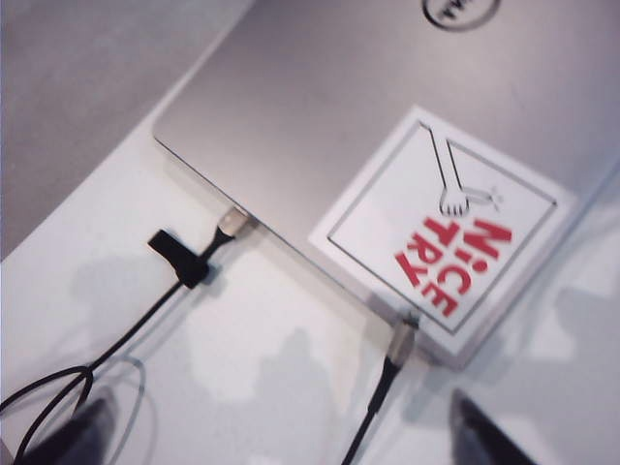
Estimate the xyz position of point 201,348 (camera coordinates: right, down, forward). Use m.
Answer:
(-0.067, 0.065, 0.250)

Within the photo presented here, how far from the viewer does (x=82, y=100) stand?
3.948 ft

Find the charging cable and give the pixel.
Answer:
[146,314]

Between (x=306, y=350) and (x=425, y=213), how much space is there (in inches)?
3.72

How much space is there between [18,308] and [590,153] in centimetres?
34.7

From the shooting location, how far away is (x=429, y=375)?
0.214 meters

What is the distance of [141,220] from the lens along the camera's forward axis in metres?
0.284

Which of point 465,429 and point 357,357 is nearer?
point 465,429

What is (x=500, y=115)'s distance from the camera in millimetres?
217

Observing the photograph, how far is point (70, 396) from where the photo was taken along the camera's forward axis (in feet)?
0.871

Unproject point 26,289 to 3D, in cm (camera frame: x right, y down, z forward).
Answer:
(-19.5, 3.7, 29.6)

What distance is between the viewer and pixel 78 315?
27.9 cm

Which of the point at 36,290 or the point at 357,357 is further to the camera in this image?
the point at 36,290

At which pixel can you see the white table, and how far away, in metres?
[282, 339], 0.238 metres

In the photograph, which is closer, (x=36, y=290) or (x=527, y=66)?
(x=527, y=66)

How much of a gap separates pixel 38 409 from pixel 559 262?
12.09 inches

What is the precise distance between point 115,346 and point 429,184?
19.8 centimetres

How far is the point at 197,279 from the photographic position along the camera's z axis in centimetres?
25.2

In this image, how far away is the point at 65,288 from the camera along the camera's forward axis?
11.32 inches
